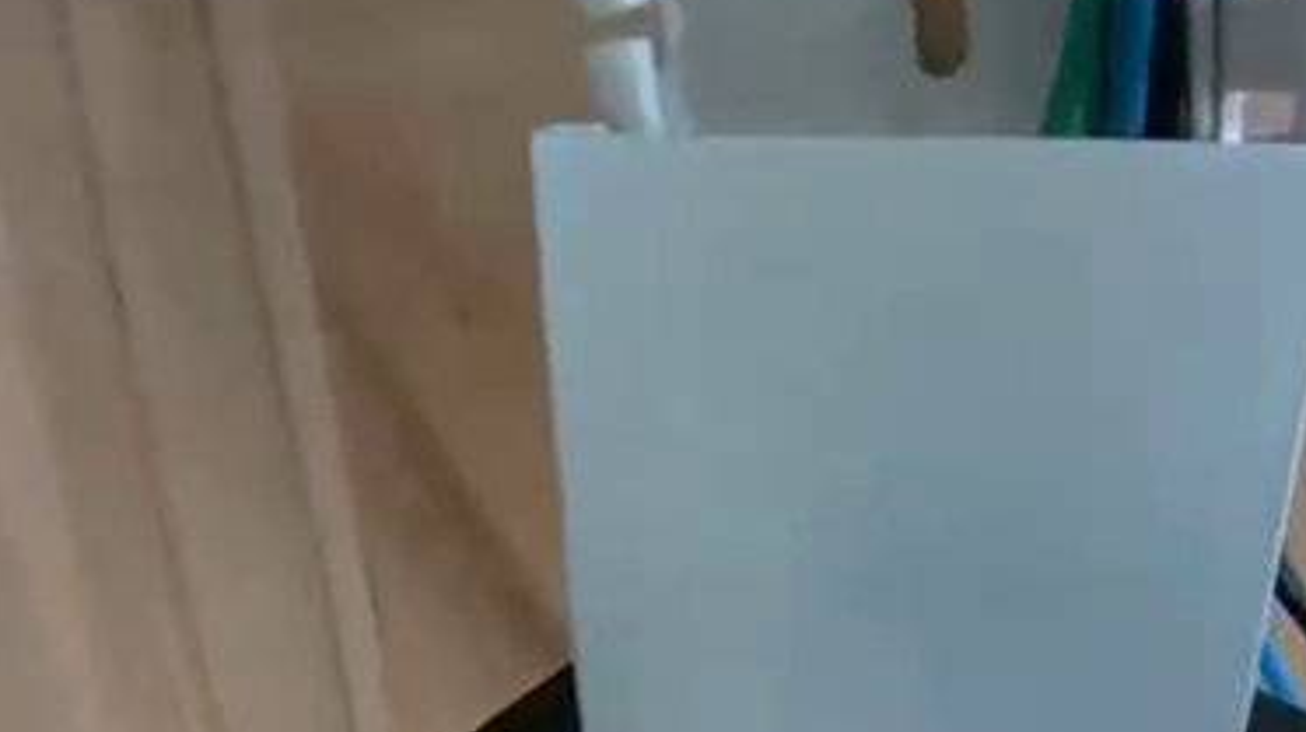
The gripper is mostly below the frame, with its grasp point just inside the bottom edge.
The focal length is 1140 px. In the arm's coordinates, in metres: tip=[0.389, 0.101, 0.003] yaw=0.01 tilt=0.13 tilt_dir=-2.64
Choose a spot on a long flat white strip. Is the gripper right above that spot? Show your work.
Long flat white strip: at (915, 649)
Going straight down, the gripper lands at: (916, 714)
Gap right in the image ≈ 0.000 m
Gap up in the image ≈ 0.021 m
Image right, in the arm's axes = (cos(yaw), sin(yaw)) = (cos(0.01), sin(0.01)) = (1.000, 0.010)
Image up, in the arm's axes = (-sin(yaw), cos(yaw)) = (-0.010, 1.000)
Move = gap right × image right + gap up × image up = 0.000 × (1.000, 0.010) + 0.021 × (-0.010, 1.000) = (0.000, 0.021) m
New position = tip + move = (0.389, 0.101) + (0.000, 0.021) = (0.389, 0.122) m
Length of the move = √(0.000² + 0.021²) = 0.021 m
Lined up (within 0.02 m)? 0.021 ≥ 0.02, so no
